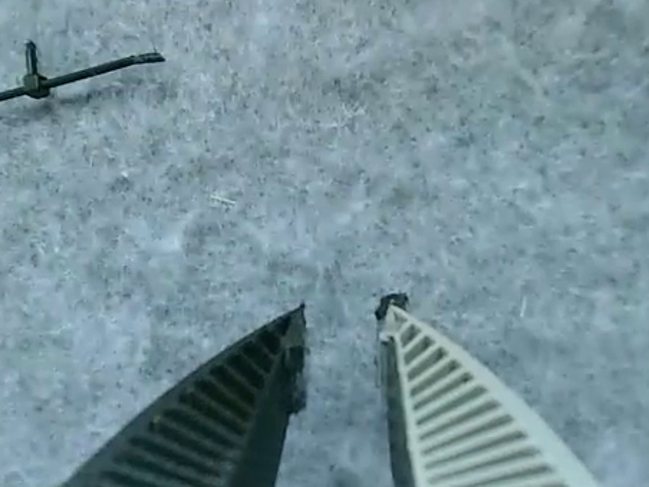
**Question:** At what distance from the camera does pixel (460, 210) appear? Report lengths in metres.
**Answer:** Roughly 0.130 m.

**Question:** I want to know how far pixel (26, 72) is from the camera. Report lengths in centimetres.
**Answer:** Its depth is about 15.4 cm.

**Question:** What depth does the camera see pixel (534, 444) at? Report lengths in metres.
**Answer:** It's 0.091 m away.

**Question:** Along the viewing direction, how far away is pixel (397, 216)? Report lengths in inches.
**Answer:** Approximately 5.3 in.

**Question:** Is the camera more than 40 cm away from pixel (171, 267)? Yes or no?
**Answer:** no

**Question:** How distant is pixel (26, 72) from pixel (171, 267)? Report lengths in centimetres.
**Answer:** Straight line: 5.9 cm.

